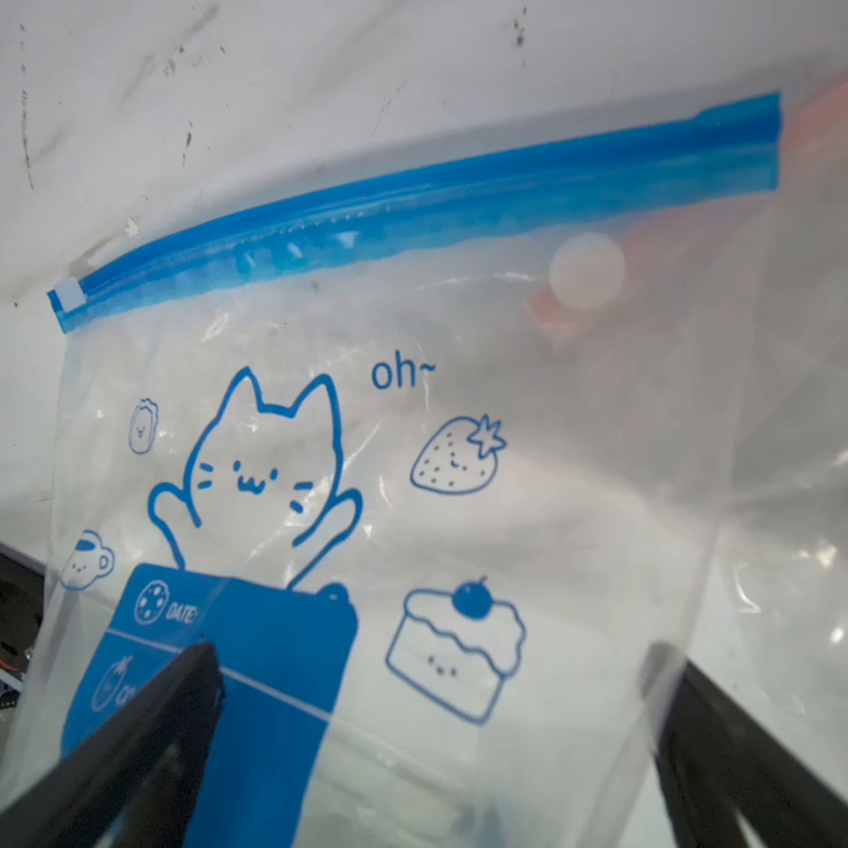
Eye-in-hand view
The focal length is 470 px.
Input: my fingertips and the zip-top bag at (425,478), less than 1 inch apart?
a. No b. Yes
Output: a
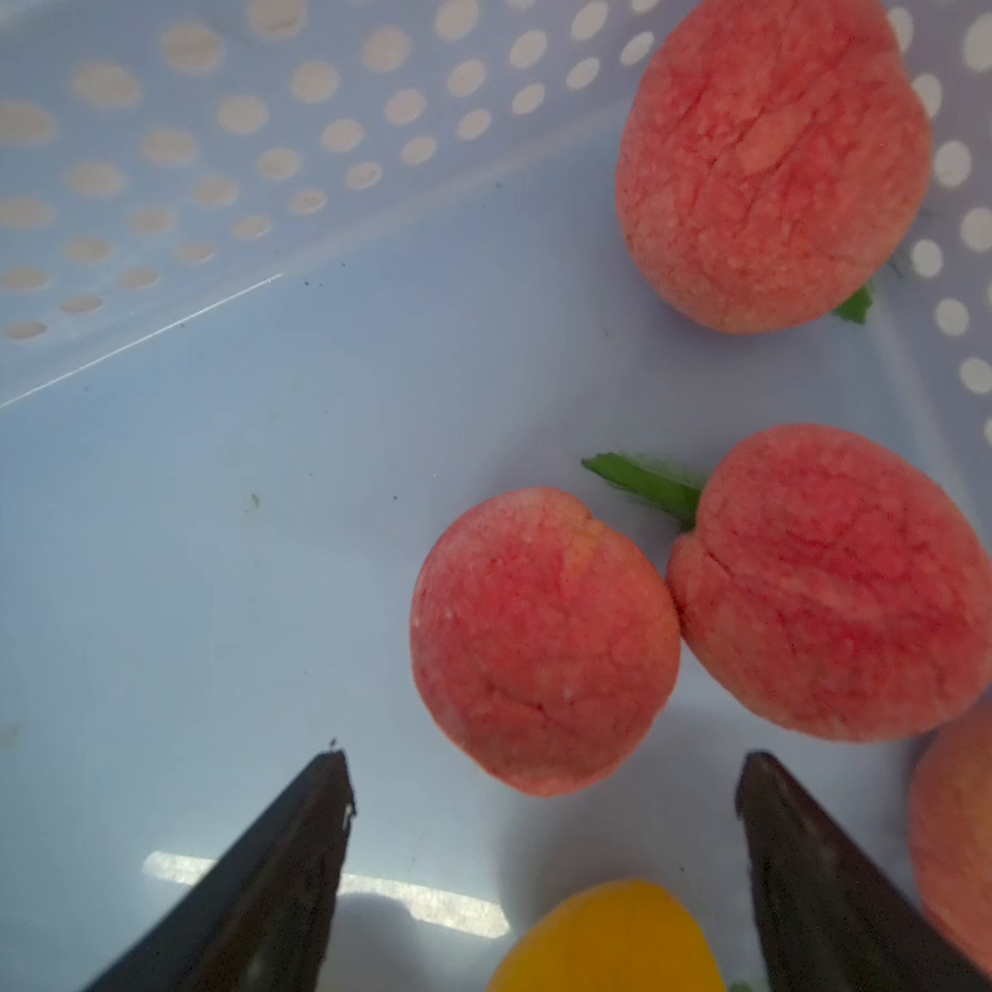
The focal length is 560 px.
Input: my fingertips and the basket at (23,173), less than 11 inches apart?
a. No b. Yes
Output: b
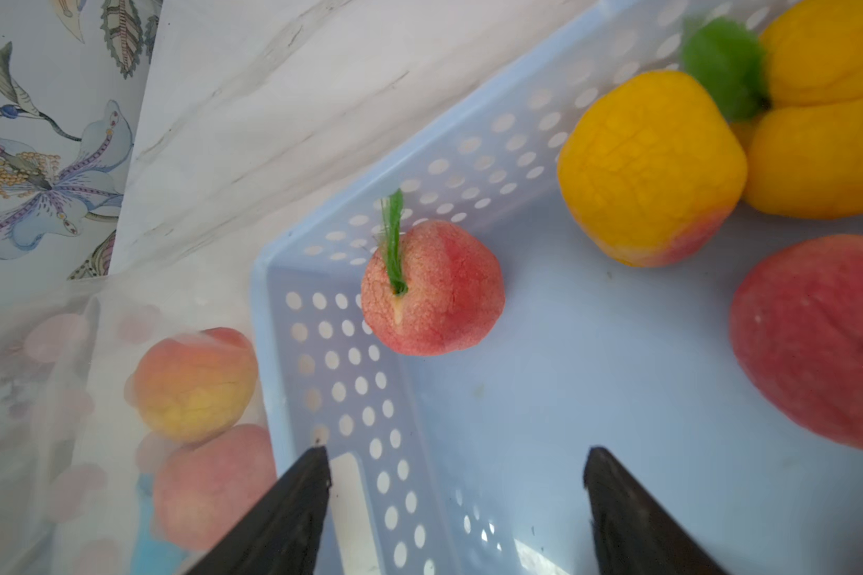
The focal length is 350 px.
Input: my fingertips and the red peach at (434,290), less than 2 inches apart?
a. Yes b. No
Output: b
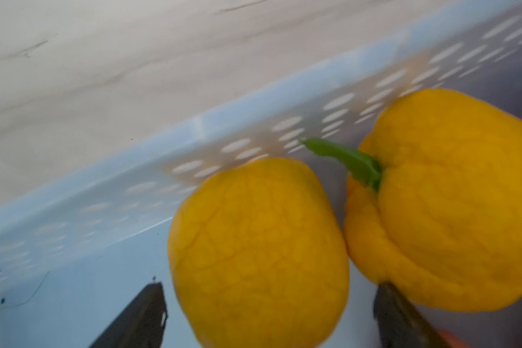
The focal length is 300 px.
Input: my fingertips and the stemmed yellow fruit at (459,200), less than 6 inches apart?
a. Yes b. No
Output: a
